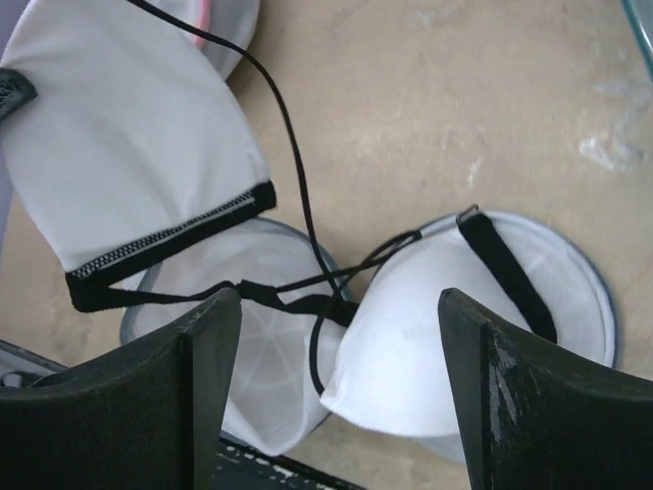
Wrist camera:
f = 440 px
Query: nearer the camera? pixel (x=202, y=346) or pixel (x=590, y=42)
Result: pixel (x=202, y=346)
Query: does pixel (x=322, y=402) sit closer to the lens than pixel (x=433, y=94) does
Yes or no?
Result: yes
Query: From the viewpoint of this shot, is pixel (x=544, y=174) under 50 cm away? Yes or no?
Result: yes
